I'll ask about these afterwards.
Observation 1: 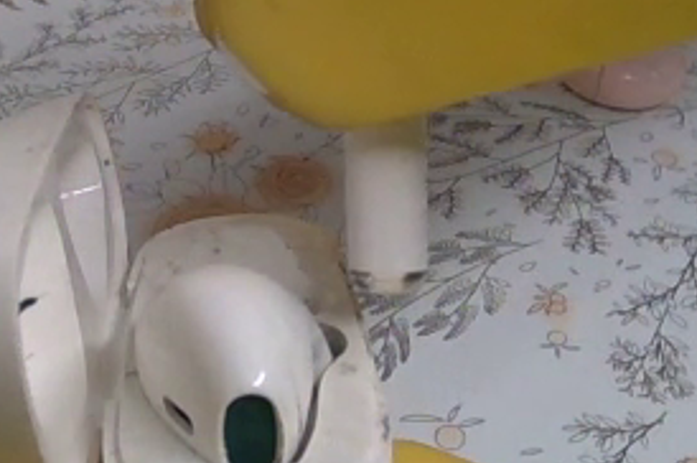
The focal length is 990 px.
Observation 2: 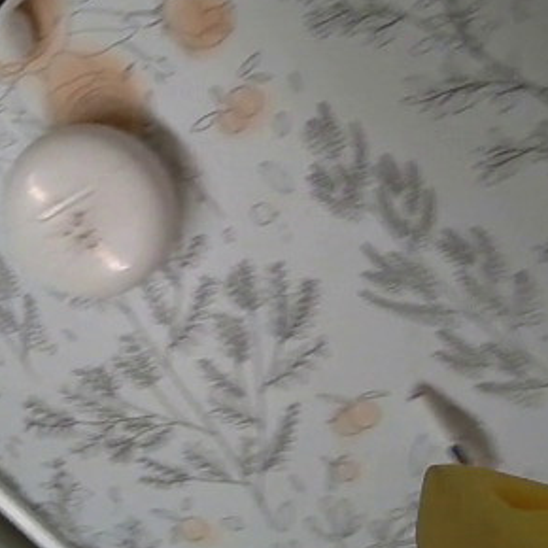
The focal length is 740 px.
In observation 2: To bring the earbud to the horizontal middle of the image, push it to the right.
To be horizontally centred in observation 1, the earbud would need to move right.
